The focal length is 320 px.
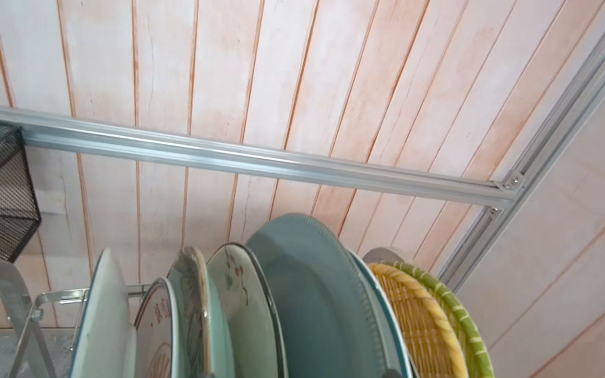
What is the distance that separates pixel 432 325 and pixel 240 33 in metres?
0.38

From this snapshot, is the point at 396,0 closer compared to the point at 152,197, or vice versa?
the point at 396,0

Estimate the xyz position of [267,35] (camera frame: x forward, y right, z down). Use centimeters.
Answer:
(42.5, -4.6, -18.4)

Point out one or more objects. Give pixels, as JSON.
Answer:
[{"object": "grey-blue plate", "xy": [317, 322]}, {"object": "white plate", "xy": [102, 346]}, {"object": "flowered plate", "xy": [247, 331]}]

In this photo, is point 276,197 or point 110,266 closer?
point 110,266

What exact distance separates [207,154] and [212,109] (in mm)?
60

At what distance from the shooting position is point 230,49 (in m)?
0.43

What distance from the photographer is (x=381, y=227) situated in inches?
24.04

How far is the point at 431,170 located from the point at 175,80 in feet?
1.40

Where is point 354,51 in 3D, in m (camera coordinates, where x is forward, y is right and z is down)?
(0.450, 0.070, -0.174)

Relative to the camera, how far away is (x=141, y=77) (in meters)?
0.43

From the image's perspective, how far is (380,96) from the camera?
0.48 m

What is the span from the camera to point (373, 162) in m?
0.54

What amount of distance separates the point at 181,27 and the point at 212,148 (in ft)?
0.47

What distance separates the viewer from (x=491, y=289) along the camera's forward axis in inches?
25.79

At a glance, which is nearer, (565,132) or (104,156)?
(104,156)

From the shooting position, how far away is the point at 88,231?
1.685 ft

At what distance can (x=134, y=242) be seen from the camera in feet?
1.76
